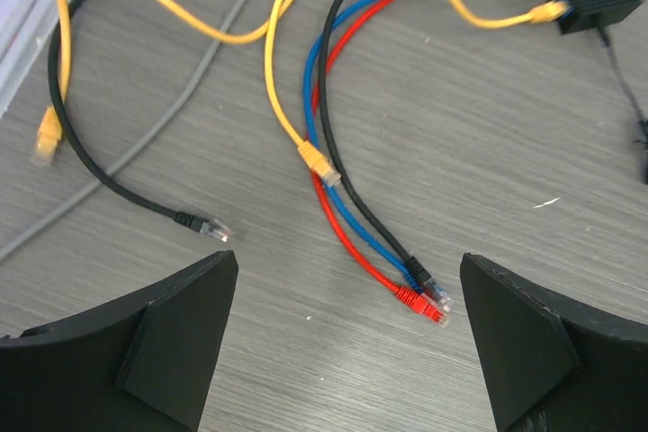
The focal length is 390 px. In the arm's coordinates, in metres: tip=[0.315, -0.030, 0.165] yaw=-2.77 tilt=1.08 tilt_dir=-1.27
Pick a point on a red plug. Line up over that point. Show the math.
Red plug: at (417, 301)
Spot straight below the gripper: (323, 280)
Gap right in the picture ≈ 0.069 m
Gap up in the picture ≈ -0.015 m
Picture right, in the arm's axes = (cos(yaw), sin(yaw)) = (cos(-2.77), sin(-2.77)) = (-0.932, -0.363)
Picture up, in the arm's axes = (-sin(yaw), cos(yaw)) = (0.363, -0.932)
Move = gap right * picture right + gap up * picture up = 0.069 * (-0.932, -0.363) + (-0.015) * (0.363, -0.932) = (-0.070, -0.011) m
New position = tip + move = (0.315, -0.030) + (-0.070, -0.011) = (0.245, -0.041) m
Length of the move = sqrt((-0.070)^2 + (-0.011)^2) = 0.071 m
Already lined up (within 0.02 m)? 0.071 >= 0.02, so no
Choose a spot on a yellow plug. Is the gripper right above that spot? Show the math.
Yellow plug: at (50, 130)
Spot straight below the gripper: (323, 280)
Gap right in the picture ≈ -0.199 m
Gap up in the picture ≈ 0.106 m
Picture right, in the arm's axes = (cos(yaw), sin(yaw)) = (cos(-2.77), sin(-2.77)) = (-0.932, -0.363)
Picture up, in the arm's axes = (-sin(yaw), cos(yaw)) = (0.363, -0.932)
Move = gap right * picture right + gap up * picture up = -0.199 * (-0.932, -0.363) + 0.106 * (0.363, -0.932) = (0.224, -0.027) m
New position = tip + move = (0.315, -0.030) + (0.224, -0.027) = (0.539, -0.057) m
Length of the move = sqrt(0.224^2 + (-0.027)^2) = 0.226 m
Lined up (within 0.02 m)? 0.226 >= 0.02, so no
